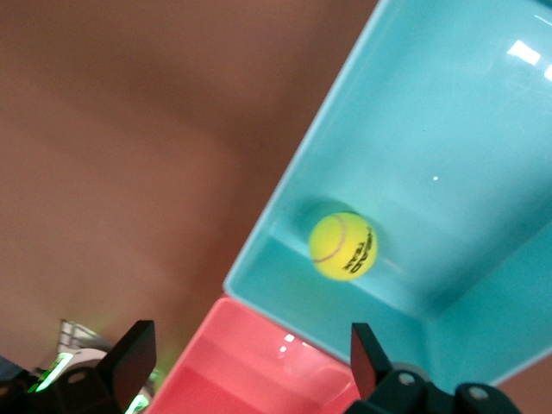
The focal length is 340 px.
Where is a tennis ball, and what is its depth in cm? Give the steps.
Pixel: (341, 241)
Edges: (311, 257), (376, 235)
Size in the image = √((376 − 311)² + (257 − 235)²) = 69 px
Actual size ≈ 6.4 cm
Depth = focal length × actual size ÷ size in the image = 340 × 6.4 ÷ 69 = 31.5 cm
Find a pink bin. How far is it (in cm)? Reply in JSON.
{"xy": [242, 366], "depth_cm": 52.0}
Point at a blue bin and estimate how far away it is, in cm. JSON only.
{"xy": [428, 140], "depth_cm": 30.0}
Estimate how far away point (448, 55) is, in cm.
26.6
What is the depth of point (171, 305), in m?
0.499
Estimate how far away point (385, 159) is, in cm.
31.8
